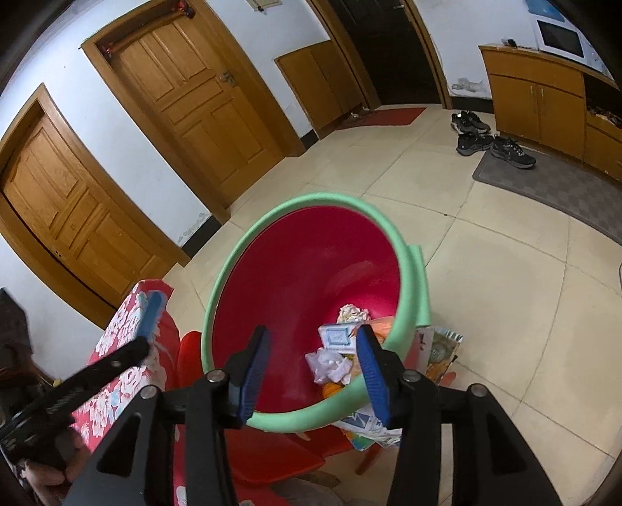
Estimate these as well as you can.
[request] is the camera less than 35 centimetres away from the spot at (423, 271)
Answer yes or no.
[reply] Yes.
[request] Is the spot at (166, 166) set back farther from the camera than the spot at (292, 238)? Answer yes or no.
[reply] Yes.
[request] Of the spot at (172, 123) and the spot at (231, 419), which is a longer way from the camera?
[reply] The spot at (172, 123).
[request] Calculate the distance from the spot at (423, 271) to the spot at (166, 166). In centimeters, please.
[reply] 173.4 centimetres.
[request] Need depth of the spot at (348, 242) from the camera. In centimeters, please.
[reply] 30.0 centimetres.
